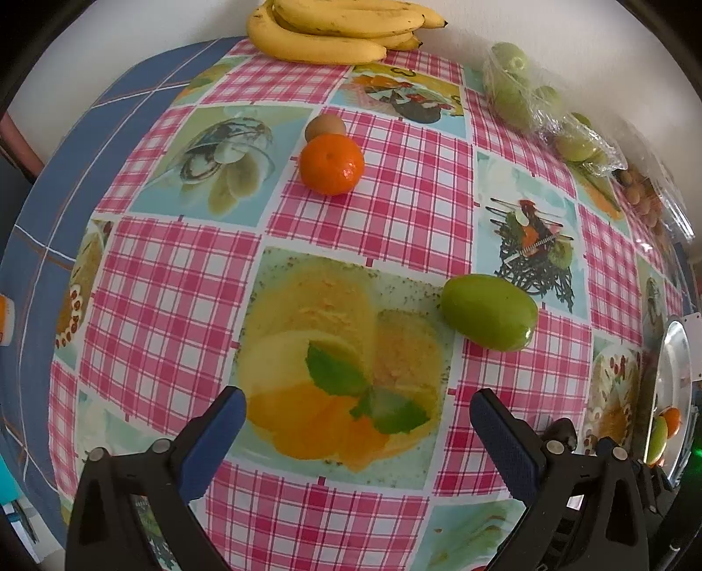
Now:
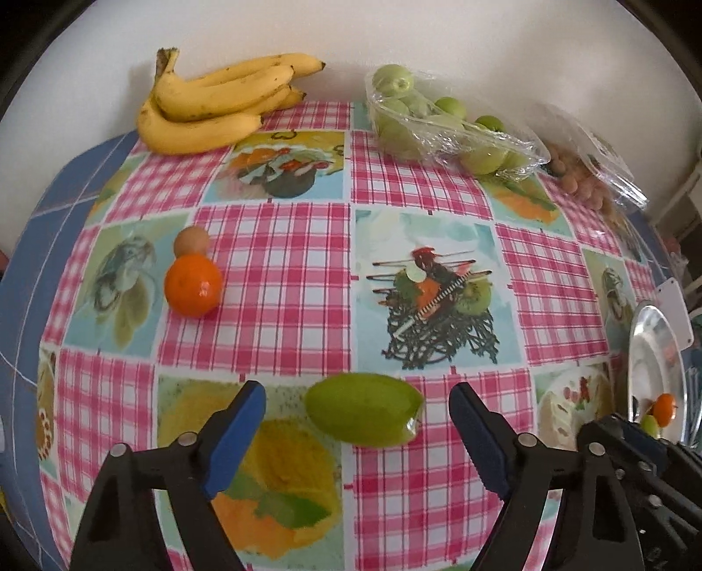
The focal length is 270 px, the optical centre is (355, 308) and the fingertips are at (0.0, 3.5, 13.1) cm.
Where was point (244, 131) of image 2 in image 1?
[369, 57]
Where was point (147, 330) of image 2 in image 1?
[254, 201]
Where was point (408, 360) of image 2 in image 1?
[513, 285]
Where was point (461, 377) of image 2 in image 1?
[548, 314]
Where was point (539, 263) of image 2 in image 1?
[605, 248]
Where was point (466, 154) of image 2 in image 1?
[565, 139]
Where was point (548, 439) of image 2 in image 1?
[594, 398]
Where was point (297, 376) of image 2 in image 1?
[424, 273]
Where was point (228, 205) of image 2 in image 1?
[358, 111]
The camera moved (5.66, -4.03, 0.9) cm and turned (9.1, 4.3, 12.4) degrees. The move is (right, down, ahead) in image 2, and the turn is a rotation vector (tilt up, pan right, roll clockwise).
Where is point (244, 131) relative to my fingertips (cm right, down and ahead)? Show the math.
Match in image 1: (369, 57)
Lens distortion: too large to triangulate
Depth: about 20.3 cm
Right of the camera: about -10.7 cm
Down from the camera: about -17.0 cm
From the fingertips = (right, down, depth) - fingertips = (-10.7, -17.0, 20.3) - (0.0, 3.5, 13.1) = (-10.7, -20.5, 7.2) cm
Between the fingers? no
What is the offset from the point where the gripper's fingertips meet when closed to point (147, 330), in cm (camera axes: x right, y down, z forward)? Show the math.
Match in image 1: (254, 201)
Lens distortion: too large to triangulate
Depth: about 13.9 cm
Right of the camera: about -13.8 cm
Down from the camera: about 1.4 cm
From the fingertips = (right, down, depth) - fingertips = (-13.8, 1.4, 13.9) - (0.0, 3.5, 13.1) = (-13.8, -2.1, 0.8) cm
Between the fingers? no
